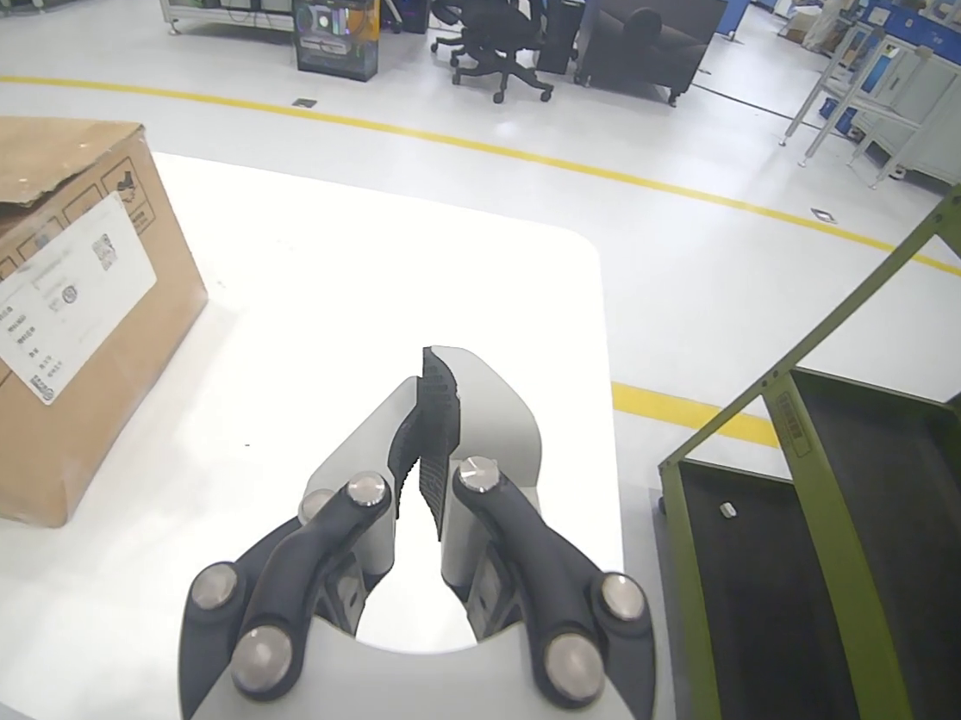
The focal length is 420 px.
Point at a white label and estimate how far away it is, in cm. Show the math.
Position in the image: (69, 295)
Opposite edges: (38, 252), (110, 334)
Span in the image = sqrt((110 - 38)^2 + (334 - 252)^2) = 109 px
True span: about 7.1 cm
Depth = focal length * true span / span in the image = 420 * 7.1 / 109 = 27.4 cm
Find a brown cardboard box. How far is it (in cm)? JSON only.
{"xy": [34, 320], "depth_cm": 23.2}
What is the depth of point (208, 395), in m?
0.36
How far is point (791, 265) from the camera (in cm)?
171.5
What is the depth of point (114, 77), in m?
2.29
